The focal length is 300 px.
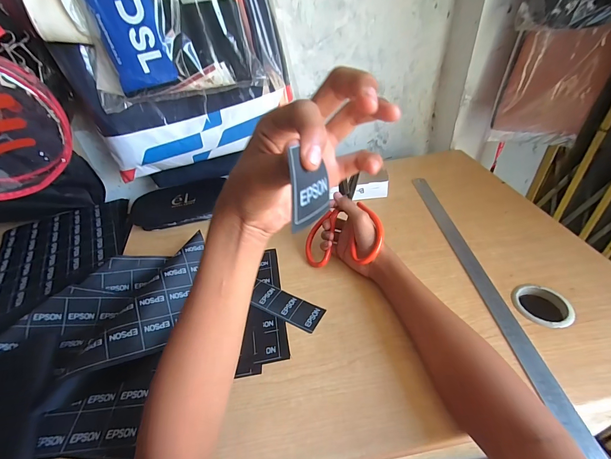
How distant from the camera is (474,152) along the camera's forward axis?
789mm

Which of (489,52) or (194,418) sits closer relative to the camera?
(194,418)

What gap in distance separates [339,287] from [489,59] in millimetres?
617

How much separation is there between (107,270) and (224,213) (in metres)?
0.340

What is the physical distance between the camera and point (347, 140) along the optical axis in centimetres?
77.2

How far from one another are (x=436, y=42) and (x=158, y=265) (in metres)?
0.764

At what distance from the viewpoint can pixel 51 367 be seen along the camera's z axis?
39.0 cm

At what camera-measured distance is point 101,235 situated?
0.601m

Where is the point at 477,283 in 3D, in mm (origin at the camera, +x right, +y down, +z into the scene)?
(249, 79, 434)

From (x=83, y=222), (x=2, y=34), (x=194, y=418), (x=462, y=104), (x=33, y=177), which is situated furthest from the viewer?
(x=462, y=104)

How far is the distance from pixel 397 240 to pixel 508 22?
1.701 ft

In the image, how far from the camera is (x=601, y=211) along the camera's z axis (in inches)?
29.80

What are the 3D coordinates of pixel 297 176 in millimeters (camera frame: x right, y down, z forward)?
(-4, -27, 152)

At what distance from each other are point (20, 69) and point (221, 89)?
0.953 ft

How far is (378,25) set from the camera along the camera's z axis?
64.3 cm

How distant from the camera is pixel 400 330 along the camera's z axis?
38.4cm

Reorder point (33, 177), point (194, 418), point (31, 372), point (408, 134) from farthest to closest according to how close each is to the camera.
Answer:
point (408, 134) → point (33, 177) → point (31, 372) → point (194, 418)

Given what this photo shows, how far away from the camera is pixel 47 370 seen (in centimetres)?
38.6

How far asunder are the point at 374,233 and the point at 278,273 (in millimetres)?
169

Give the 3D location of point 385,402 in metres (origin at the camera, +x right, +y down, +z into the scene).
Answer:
(0.088, 0.190, 0.328)

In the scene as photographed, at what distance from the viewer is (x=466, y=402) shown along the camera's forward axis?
28.7cm

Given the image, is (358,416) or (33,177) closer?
(358,416)
